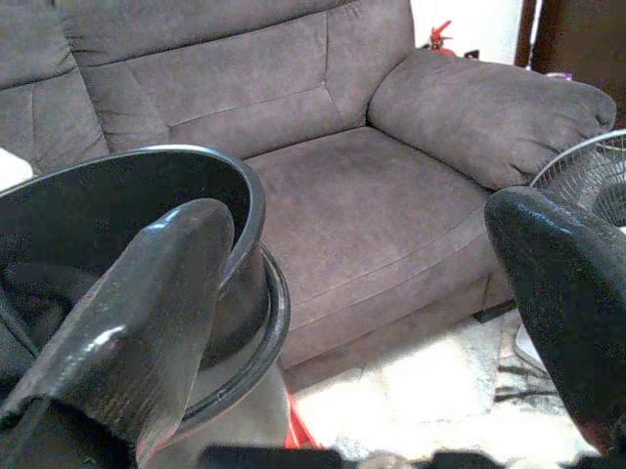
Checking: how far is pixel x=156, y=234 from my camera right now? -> About 0.074 meters.
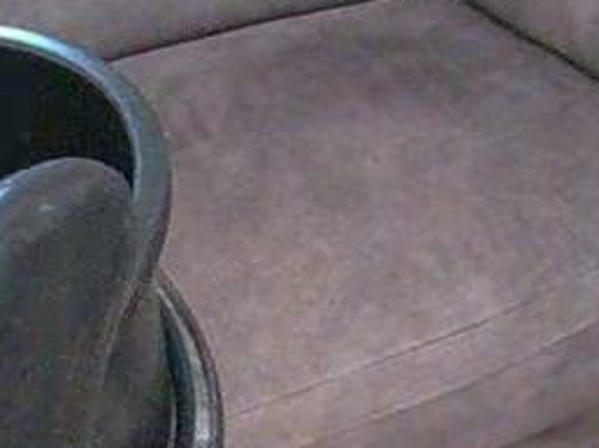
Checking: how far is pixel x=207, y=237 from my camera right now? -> About 0.692 meters.
